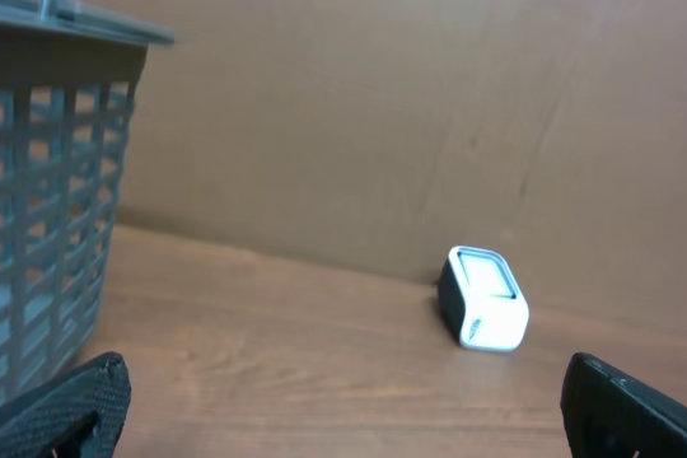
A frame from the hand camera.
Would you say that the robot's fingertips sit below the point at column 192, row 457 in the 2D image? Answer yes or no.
no
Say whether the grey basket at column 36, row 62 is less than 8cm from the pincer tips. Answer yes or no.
no
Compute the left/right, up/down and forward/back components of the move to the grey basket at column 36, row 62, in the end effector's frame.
left by 12.7cm; up by 6.0cm; forward by 11.4cm
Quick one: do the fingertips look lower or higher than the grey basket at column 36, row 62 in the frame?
lower
